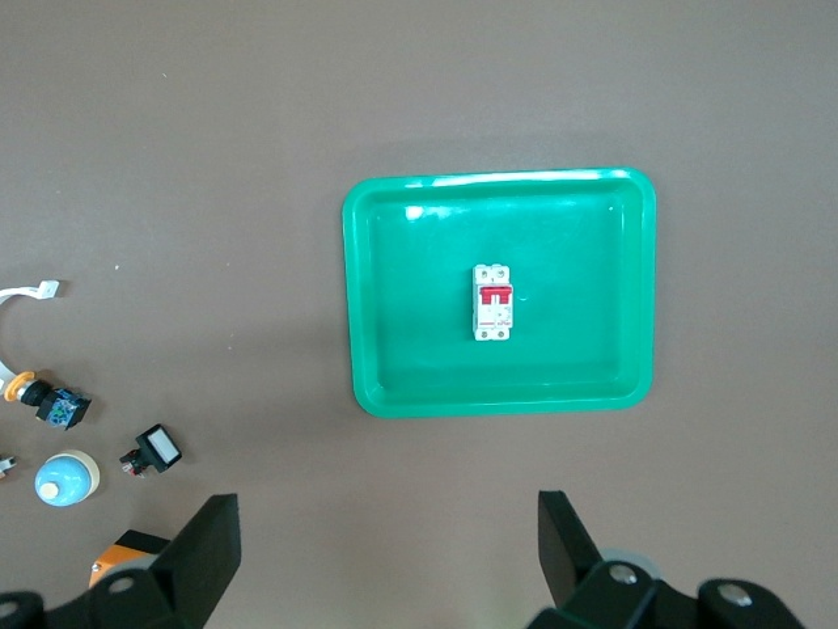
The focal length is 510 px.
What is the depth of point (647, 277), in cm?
54.5
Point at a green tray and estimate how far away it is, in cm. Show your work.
Pixel: (571, 232)
Edges: (349, 299), (652, 286)
Size in the image = sqrt((652 - 349)^2 + (299 - 286)^2) = 303 px
Actual size: about 33.1 cm
Distance from the camera = focal length * actual size / size in the image = 510 * 33.1 / 303 = 55.7 cm
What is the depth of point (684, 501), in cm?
60.5
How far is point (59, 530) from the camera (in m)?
0.63
